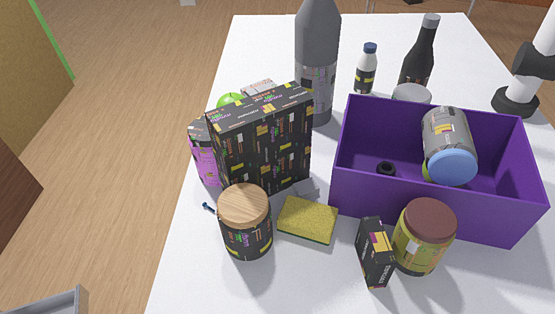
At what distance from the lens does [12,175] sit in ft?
5.302

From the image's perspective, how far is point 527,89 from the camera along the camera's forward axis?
0.728 meters

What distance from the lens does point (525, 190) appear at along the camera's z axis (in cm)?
52.5

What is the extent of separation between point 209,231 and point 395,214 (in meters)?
0.319

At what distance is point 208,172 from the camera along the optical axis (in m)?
0.622

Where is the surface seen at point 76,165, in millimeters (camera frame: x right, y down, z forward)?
(-1150, 47, 1936)

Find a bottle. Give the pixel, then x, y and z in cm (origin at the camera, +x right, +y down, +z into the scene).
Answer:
(366, 70), at (20.4, -20.0, 77.7)

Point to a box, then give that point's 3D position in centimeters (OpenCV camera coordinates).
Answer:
(264, 138), at (-2.1, -2.9, 52.6)

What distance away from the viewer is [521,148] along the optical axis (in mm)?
561

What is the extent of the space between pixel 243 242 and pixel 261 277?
7.4 cm

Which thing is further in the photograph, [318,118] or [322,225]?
[318,118]

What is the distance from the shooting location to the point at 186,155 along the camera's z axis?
1.964 m

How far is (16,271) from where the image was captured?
149.9 cm

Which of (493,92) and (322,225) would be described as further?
(493,92)

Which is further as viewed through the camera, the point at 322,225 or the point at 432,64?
the point at 432,64

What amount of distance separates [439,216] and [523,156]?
0.702 feet

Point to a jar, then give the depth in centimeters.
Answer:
(448, 146), 50.3 centimeters

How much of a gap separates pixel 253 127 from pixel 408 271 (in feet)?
1.046

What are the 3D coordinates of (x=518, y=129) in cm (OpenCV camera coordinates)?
(41.7, -4.8, 58.4)

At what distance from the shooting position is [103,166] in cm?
192.3
